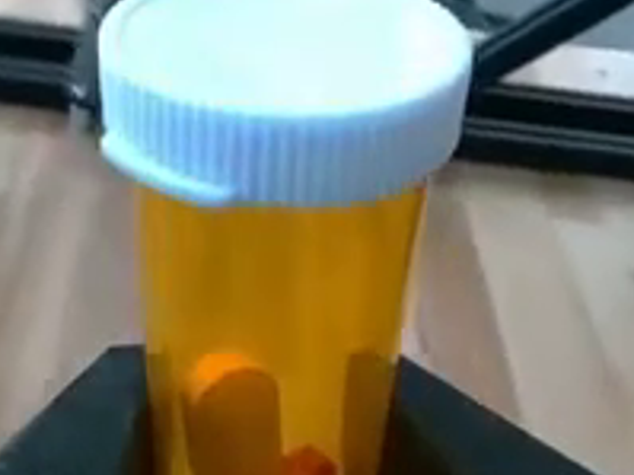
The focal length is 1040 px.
(1) I'd like the distance from the camera to pixel [218, 419]. Round it. Reply in plain English.
Solution: In this image, the depth of pixel [218, 419] is roughly 0.09 m.
(2) Identify whichever of pixel [33, 454] and pixel [584, 329] lies farther from the camera. Reply in plain English.
Solution: Measured from the camera, the farther of pixel [33, 454] and pixel [584, 329] is pixel [584, 329].
(3) Is the camera closer to pixel [30, 304] than to pixel [208, 106]? Write 1 for yes and 0 for no.
Solution: 0
(4) Quick one: depth of pixel [285, 167]? Round it. Reply in plain English.
Solution: The camera depth at pixel [285, 167] is 0.07 m.
(5) What distance is pixel [27, 116] from the camera at? Round it. Reply in plain English.
Solution: The distance from the camera to pixel [27, 116] is 0.61 m.
(6) Work out how far pixel [285, 167] is from pixel [27, 116]. Round it. Reply in plain English.
Solution: The segment joining pixel [285, 167] and pixel [27, 116] has a length of 0.57 m.
